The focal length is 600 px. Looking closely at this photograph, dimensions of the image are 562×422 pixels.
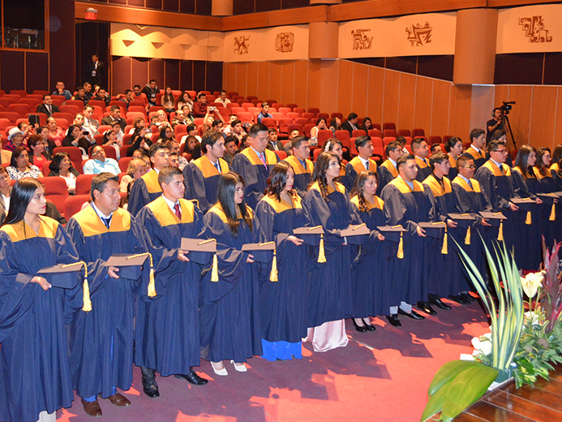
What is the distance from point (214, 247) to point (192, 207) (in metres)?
0.50

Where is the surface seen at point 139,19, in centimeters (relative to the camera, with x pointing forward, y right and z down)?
(1836, -439, -594)

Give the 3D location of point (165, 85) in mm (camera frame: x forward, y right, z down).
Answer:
(19757, -3830, -4166)

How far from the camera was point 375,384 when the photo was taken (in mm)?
4555

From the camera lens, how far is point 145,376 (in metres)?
4.27

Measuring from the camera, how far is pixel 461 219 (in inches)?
246

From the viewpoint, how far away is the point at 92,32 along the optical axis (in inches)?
719

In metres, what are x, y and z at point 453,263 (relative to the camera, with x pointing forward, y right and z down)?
(6.38, 1.82, 0.55)

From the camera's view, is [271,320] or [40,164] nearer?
[271,320]

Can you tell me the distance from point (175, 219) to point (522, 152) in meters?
5.07

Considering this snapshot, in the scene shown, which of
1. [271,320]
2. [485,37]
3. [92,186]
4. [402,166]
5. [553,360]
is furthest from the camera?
[485,37]

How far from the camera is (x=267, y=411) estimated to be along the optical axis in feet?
13.3

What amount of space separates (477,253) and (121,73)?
14.9 metres

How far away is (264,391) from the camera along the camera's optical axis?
4.36 m

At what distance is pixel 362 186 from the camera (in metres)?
5.66

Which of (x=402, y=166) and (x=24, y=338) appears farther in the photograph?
(x=402, y=166)

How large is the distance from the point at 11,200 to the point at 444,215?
435 centimetres

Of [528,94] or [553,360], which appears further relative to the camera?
[528,94]

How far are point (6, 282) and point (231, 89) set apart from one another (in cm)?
1803

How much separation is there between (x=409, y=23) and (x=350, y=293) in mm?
11571

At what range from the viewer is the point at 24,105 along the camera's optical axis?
1217cm

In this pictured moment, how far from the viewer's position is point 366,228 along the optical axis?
5.15 metres

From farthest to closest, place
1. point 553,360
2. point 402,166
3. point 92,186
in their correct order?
1. point 402,166
2. point 92,186
3. point 553,360
